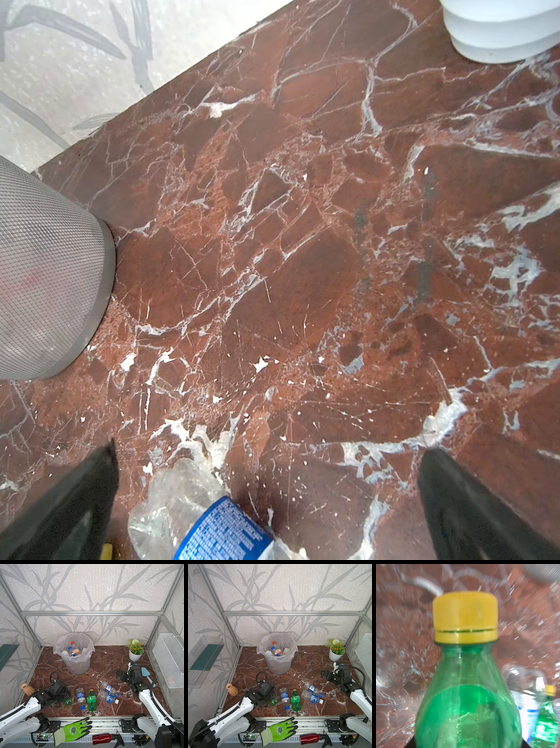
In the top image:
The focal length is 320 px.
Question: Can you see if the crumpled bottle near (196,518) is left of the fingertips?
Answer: yes

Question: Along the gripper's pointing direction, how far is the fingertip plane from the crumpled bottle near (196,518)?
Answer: 0.054m or so.

